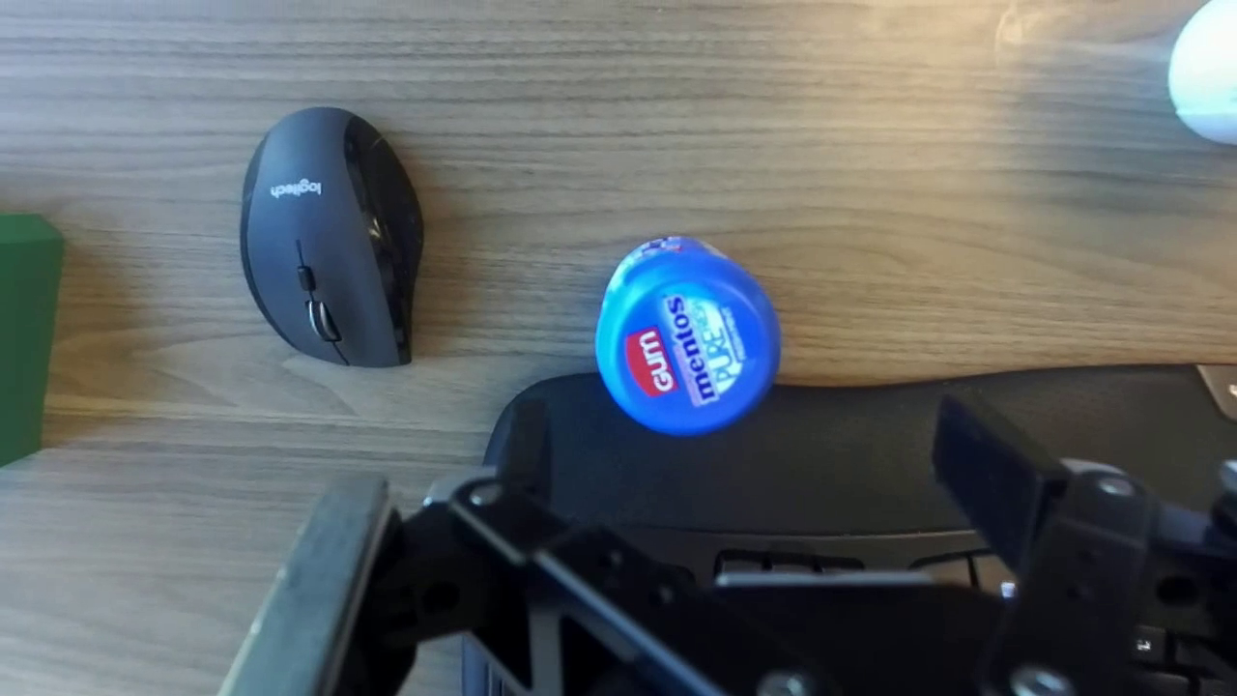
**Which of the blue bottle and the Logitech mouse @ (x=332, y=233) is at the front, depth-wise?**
The blue bottle

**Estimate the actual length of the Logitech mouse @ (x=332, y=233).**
0.102 m

